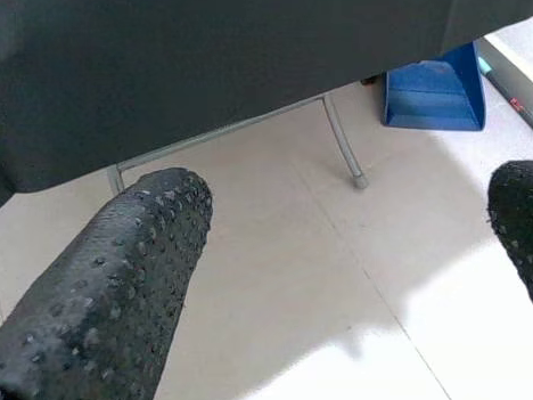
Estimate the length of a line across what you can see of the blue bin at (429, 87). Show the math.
Physical span ~ 21.0 cm
Edges: (382, 89), (482, 86)
Apparent span = sqrt((482 - 382)**2 + (89 - 86)**2) = 100 px
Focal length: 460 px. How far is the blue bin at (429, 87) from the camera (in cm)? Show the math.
Distance from the camera = focal length * physical span / apparent span = 460 * 21.0 / 100 = 96.6 cm
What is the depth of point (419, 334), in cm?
80.6
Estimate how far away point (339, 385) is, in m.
0.742
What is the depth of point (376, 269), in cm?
86.1
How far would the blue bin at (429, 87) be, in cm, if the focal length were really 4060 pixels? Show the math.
Distance from the camera = focal length * physical span / apparent span = 4060 * 21.0 / 100 = 852.6 cm
